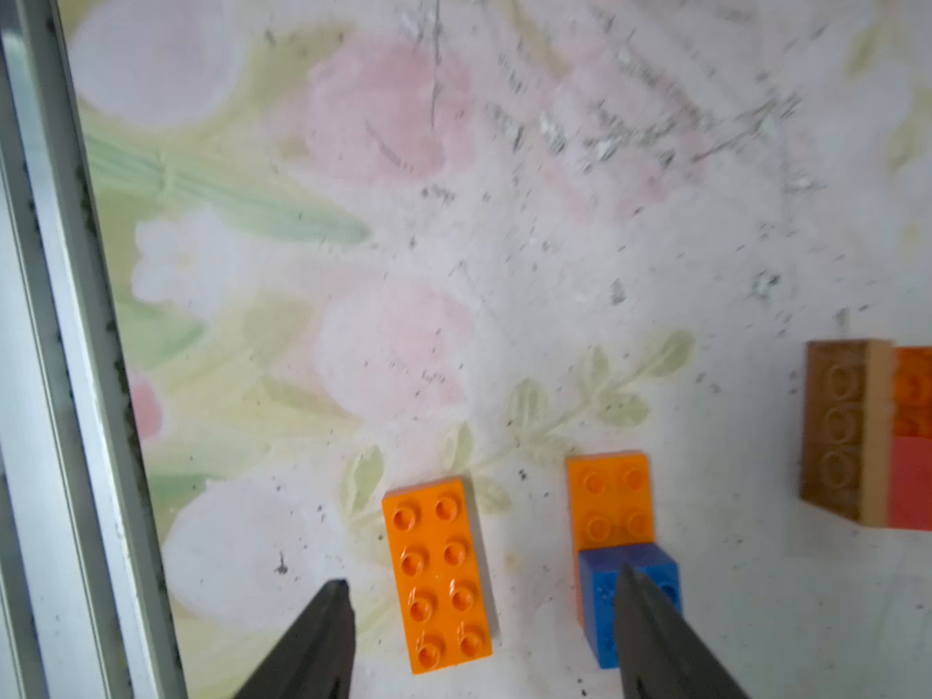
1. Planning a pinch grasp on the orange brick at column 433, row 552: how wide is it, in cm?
Just about 3.2 cm.
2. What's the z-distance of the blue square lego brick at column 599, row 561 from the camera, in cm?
The camera is 17.2 cm from the blue square lego brick at column 599, row 561.
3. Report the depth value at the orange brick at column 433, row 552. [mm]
Looks like 180 mm.
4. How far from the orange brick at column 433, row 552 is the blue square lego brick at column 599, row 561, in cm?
Looks like 6.3 cm.
